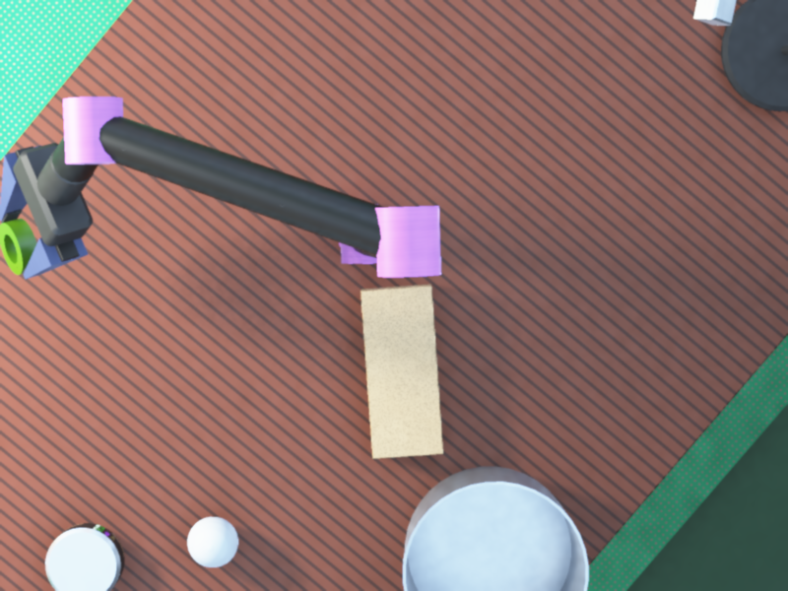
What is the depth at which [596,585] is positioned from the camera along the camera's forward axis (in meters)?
2.402

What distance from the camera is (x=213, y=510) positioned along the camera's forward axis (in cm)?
175.4

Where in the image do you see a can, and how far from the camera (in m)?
(85, 559), 1.722 m

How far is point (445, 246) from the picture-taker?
173.6cm

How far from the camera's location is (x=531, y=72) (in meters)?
1.724

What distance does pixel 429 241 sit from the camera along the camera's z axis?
48.76 inches

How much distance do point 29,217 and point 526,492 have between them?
64.8 centimetres

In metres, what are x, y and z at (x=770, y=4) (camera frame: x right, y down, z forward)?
(0.420, -0.324, 1.701)

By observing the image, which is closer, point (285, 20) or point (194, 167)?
point (194, 167)

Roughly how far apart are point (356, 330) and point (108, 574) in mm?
392

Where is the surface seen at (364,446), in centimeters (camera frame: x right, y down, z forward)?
(-3.3, 17.3, 174.9)

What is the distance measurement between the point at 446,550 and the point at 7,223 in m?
0.613

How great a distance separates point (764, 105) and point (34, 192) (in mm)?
808

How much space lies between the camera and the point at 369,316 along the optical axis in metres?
1.700

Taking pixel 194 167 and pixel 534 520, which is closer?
pixel 194 167

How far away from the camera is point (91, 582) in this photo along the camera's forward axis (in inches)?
67.85

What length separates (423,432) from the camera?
1707 mm

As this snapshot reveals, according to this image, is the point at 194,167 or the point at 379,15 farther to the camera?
the point at 379,15
